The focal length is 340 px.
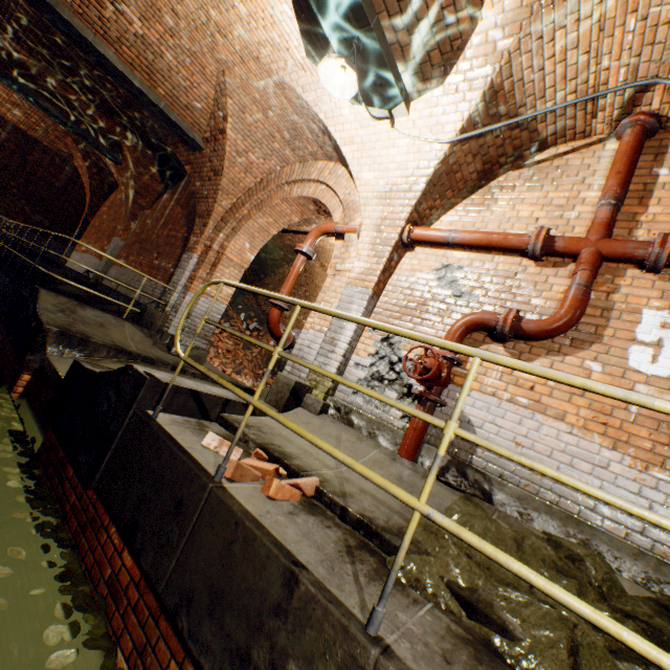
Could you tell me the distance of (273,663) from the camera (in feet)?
4.98

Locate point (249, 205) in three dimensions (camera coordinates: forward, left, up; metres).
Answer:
(7.48, 1.91, 2.89)

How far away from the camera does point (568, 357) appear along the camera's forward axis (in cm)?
331

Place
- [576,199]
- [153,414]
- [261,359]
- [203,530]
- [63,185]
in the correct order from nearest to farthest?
[203,530] → [153,414] → [576,199] → [261,359] → [63,185]

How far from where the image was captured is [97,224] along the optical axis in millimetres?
13297

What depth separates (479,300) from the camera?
3.99m

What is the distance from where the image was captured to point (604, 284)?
3.37 m

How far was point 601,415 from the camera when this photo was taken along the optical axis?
119 inches

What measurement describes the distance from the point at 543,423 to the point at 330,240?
7657mm

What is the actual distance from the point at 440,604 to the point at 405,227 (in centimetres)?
407

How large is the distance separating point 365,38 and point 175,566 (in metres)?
4.93

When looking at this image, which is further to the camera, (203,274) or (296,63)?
(203,274)

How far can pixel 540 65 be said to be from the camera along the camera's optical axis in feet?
11.1

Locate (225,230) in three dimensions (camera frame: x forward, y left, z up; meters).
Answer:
(7.62, 2.49, 2.37)

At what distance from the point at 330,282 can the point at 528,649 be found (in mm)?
4645

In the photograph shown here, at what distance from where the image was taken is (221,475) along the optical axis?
2.19m

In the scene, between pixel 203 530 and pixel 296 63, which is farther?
pixel 296 63

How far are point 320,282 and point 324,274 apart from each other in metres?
0.36

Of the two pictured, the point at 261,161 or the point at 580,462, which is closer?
the point at 580,462

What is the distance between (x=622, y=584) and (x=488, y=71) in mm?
4677

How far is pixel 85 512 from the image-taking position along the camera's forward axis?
284 cm

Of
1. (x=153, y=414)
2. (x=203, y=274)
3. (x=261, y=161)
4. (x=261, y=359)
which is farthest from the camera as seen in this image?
(x=261, y=359)

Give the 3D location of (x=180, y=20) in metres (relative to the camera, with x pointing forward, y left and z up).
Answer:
(4.91, 2.26, 4.61)
